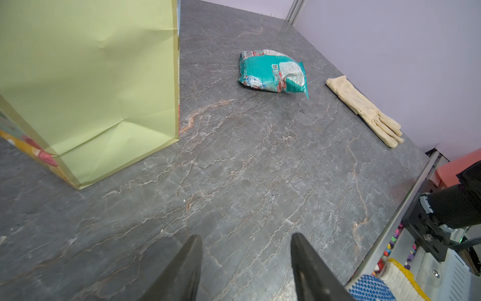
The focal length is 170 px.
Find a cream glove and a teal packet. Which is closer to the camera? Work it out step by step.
Cream glove: at (384, 127), depth ≈ 45.5 cm
Teal packet: at (271, 71), depth ≈ 35.1 cm
Compare the depths: 35.1 < 45.5
Answer: teal packet
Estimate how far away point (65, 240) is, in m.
0.141
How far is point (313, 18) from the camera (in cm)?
72.7
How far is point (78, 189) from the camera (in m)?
0.162
